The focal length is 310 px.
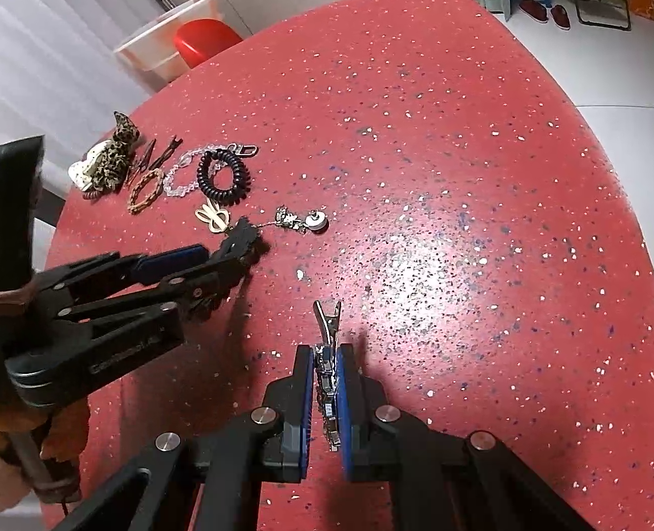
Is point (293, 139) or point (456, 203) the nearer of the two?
point (456, 203)

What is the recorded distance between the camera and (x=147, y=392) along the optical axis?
199 millimetres

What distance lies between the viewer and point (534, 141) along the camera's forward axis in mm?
155

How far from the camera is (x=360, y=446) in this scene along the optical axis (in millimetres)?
64

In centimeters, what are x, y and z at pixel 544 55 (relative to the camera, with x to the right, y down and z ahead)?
(18.6, -18.1, 17.0)

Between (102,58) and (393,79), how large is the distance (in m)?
1.092

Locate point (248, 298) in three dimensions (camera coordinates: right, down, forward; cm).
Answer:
(-5.0, 2.1, 19.2)

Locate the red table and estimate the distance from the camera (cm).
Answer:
(457,184), 16.6 cm

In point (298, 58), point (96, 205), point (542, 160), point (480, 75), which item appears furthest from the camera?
point (96, 205)

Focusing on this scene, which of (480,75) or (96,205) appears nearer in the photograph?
(480,75)

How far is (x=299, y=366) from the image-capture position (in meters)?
0.103

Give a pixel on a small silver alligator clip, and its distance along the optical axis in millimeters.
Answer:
(325,323), 134 millimeters

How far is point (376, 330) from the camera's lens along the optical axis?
15.5 cm

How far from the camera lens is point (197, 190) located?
25.3cm

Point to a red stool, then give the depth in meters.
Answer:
(178, 40), 0.603 meters

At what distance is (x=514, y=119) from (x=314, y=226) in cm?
15.6

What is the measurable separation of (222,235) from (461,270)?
0.165 metres

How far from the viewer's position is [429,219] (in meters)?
0.165

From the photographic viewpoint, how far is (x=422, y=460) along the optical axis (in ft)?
0.180

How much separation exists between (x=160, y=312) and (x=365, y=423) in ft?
0.318
